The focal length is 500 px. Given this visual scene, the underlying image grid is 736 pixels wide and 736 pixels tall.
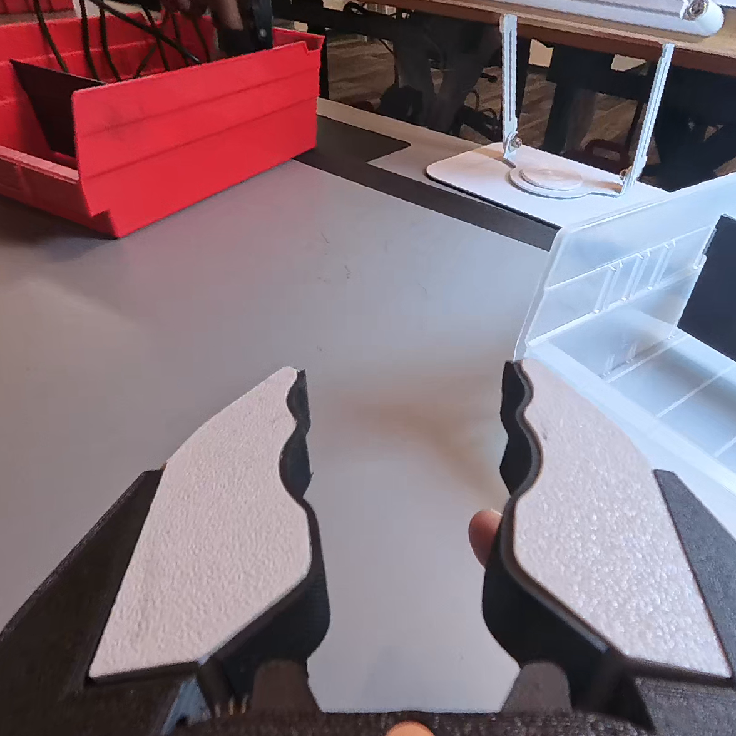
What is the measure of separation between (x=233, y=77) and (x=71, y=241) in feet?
0.61

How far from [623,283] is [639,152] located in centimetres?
28.6

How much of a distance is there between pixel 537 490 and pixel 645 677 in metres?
0.03

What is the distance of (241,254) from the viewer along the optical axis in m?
0.40

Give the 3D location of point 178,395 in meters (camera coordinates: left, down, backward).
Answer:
(0.100, 0.017, -0.283)

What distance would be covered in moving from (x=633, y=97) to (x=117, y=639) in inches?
70.50

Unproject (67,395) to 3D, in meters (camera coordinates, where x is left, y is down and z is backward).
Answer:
(0.157, 0.017, -0.283)

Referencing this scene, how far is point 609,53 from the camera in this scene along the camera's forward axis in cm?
145.0

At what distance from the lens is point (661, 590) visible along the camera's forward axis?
64 millimetres

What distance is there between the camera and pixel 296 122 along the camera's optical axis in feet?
1.78

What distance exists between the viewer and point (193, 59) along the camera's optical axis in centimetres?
53.3

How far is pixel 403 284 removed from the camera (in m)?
0.37

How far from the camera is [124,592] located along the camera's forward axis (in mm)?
71

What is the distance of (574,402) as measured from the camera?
106mm

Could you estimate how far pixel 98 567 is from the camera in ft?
0.24

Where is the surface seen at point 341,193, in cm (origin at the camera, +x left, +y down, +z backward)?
(2.1, -16.3, -49.9)
